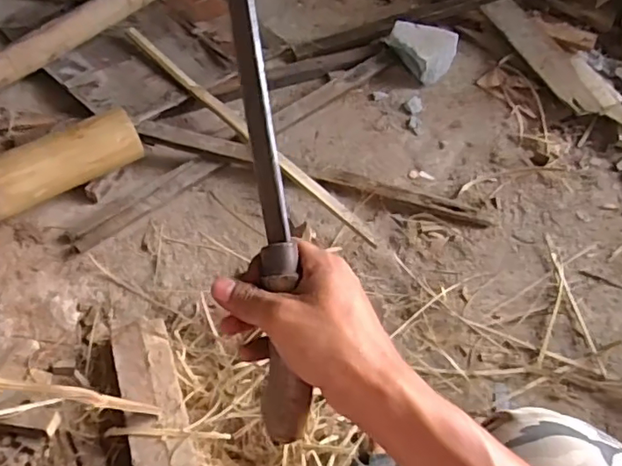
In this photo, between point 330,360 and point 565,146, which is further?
point 565,146

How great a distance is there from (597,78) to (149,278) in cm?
94.6

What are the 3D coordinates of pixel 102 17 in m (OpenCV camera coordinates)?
(-0.418, -0.433, 1.121)

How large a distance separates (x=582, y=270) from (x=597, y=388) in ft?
0.653

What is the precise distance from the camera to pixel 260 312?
33.5cm

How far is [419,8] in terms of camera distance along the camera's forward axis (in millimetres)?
1235

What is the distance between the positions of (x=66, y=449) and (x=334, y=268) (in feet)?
1.934

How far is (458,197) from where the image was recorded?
1021 millimetres

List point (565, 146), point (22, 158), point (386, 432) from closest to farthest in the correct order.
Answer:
point (386, 432), point (22, 158), point (565, 146)

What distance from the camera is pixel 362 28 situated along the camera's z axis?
1.194 m

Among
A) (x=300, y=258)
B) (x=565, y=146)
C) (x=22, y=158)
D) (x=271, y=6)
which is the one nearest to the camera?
(x=300, y=258)

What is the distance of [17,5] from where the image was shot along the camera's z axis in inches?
47.35

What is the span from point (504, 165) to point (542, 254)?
198 mm

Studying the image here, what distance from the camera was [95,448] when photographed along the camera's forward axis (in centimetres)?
74.5

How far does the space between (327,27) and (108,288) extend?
0.786m

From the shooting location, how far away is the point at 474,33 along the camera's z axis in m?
1.197

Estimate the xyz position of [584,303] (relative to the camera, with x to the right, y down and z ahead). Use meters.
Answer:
(0.449, 0.115, 0.916)

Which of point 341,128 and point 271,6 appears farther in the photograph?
point 271,6

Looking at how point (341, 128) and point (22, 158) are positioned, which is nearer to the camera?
point (22, 158)

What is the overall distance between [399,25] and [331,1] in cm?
27.2

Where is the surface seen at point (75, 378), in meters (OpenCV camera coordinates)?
(-0.336, 0.208, 0.799)

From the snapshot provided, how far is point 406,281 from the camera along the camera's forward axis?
3.036 feet

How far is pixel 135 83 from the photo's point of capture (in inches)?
41.12
